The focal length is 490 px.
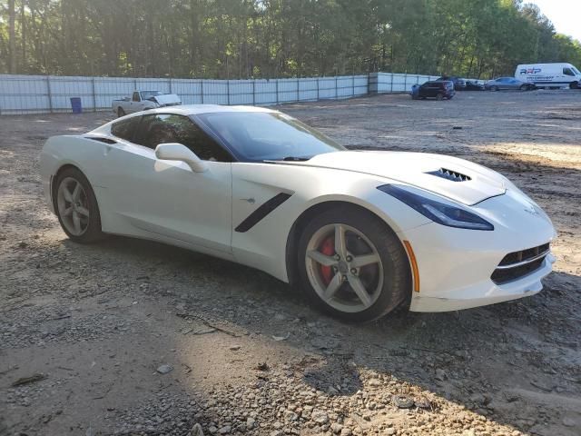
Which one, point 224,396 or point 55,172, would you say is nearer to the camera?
point 224,396

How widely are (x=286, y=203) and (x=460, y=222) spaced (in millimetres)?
1090

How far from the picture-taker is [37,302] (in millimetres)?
3502

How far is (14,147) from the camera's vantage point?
12.8 meters

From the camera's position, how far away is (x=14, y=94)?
26391mm

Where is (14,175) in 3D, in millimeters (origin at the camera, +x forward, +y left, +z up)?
(8648, 4834, 741)

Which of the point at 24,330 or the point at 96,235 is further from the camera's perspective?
the point at 96,235

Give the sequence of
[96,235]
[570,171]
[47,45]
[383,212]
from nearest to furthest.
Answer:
[383,212]
[96,235]
[570,171]
[47,45]

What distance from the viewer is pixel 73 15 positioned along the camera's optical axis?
145ft

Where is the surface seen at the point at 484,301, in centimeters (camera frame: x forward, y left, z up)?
(276, -108, -46)

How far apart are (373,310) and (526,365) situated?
869mm

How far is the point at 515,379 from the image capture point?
2566mm

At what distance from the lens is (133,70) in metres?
46.6

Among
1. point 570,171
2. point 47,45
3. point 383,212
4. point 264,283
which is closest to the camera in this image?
point 383,212

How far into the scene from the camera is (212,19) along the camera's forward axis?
4984 centimetres

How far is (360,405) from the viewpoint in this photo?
235 cm

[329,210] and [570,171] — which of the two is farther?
[570,171]

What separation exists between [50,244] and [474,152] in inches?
359

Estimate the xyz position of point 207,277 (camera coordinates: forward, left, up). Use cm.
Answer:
(393, 66, -47)

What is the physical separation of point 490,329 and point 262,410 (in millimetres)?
1600

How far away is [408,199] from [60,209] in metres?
3.56

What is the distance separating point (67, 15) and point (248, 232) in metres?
48.1

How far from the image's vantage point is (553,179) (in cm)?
796
